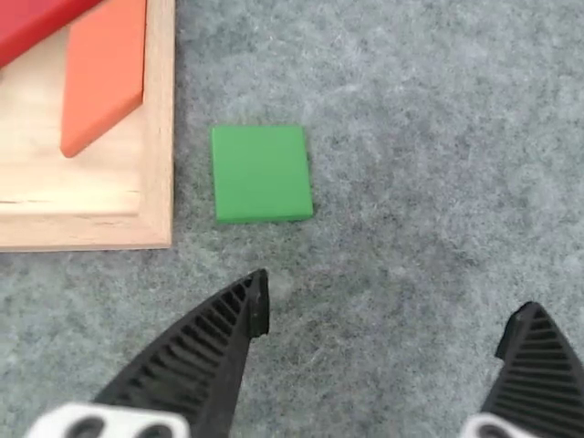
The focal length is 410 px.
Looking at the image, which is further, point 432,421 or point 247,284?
point 432,421

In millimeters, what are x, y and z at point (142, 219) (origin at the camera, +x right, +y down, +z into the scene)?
(-46, 2, 133)

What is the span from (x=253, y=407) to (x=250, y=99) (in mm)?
116

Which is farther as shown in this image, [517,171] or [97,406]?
[517,171]

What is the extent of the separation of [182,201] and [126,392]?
85 millimetres

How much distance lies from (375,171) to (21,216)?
5.17 inches

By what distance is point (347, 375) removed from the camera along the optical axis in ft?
0.500

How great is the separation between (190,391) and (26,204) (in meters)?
0.098

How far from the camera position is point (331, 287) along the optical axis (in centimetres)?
15.8

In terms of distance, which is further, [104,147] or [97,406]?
[104,147]

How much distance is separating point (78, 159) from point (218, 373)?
3.91 inches

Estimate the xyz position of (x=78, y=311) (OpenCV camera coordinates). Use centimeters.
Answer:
(-6.9, 3.2, 13.8)

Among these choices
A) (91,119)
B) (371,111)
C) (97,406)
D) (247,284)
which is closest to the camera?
(97,406)

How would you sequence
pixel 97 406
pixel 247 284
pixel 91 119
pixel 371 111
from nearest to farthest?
1. pixel 97 406
2. pixel 247 284
3. pixel 91 119
4. pixel 371 111

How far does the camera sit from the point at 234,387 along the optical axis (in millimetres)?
100

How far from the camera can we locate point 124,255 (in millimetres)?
145

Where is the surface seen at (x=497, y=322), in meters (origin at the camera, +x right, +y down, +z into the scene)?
(0.086, 0.044, 0.170)

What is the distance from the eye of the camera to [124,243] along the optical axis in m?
0.132

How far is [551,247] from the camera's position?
18.5 centimetres

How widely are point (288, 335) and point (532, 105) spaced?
15.8 centimetres

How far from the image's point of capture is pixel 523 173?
18.9cm

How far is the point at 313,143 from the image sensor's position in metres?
0.170

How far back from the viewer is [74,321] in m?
0.137
